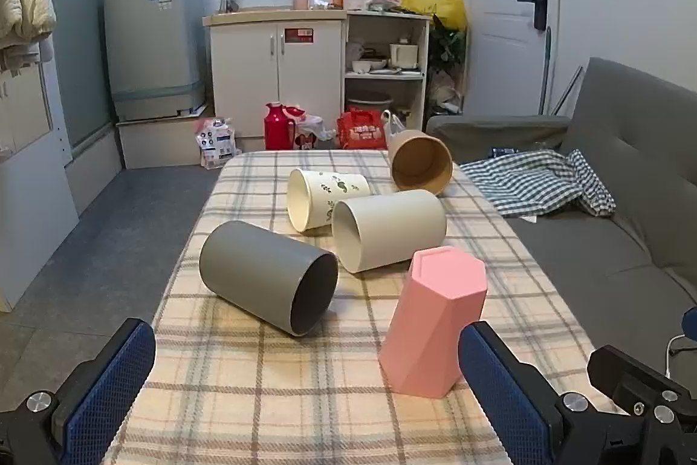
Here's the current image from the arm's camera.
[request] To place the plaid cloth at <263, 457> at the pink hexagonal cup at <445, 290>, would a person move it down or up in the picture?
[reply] Up
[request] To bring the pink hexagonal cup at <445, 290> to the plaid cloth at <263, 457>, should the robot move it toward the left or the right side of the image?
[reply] Left
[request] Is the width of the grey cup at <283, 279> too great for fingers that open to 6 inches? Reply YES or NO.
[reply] NO
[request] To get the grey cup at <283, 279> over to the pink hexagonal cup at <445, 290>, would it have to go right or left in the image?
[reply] Right
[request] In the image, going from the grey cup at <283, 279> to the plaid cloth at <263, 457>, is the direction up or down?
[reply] Down
